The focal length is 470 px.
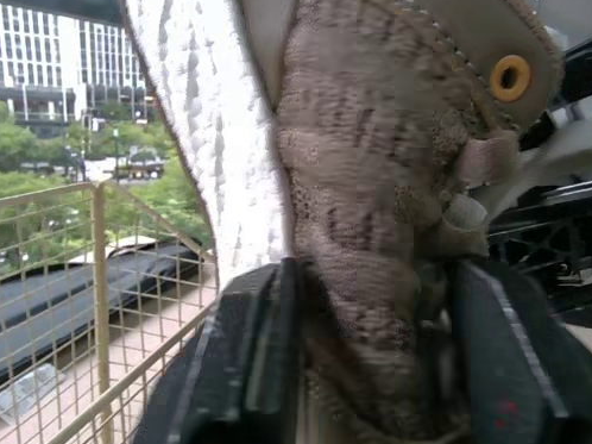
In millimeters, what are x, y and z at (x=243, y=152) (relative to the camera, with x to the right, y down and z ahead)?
(-11, -15, 106)

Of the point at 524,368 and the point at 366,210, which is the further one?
the point at 366,210

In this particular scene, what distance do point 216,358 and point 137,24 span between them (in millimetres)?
96

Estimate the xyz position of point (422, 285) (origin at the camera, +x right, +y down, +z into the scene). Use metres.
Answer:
(0.024, 0.012, 0.088)

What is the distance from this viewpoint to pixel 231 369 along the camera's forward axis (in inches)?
2.45

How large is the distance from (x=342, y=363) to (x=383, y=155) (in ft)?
0.13

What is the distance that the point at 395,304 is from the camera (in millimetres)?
84

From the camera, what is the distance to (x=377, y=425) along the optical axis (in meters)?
0.09

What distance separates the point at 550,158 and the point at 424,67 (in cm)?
9.2

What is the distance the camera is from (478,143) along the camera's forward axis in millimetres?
89

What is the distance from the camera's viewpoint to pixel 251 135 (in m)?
0.10

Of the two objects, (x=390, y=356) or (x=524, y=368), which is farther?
(x=390, y=356)

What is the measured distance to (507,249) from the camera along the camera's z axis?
0.16 meters

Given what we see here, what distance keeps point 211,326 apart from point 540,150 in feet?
0.43

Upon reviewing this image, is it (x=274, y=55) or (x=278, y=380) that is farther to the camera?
(x=274, y=55)

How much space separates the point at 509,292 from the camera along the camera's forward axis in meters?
0.07

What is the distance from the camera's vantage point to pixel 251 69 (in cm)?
10.2

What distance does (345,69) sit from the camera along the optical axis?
9.0 centimetres

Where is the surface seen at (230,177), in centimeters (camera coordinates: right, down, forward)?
(-1.5, -1.0, 11.0)

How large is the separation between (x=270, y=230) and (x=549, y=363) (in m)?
0.06
